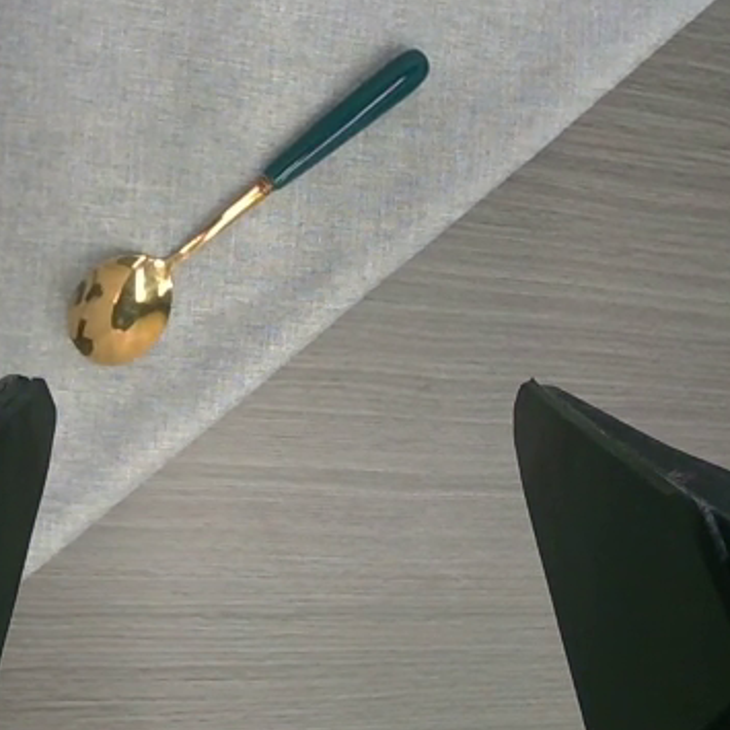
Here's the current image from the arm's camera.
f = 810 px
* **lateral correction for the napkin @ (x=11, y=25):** 10.6 cm left
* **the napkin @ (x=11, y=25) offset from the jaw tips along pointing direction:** 19.6 cm
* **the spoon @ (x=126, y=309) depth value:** 30.8 cm
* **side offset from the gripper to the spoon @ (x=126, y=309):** 6.2 cm left
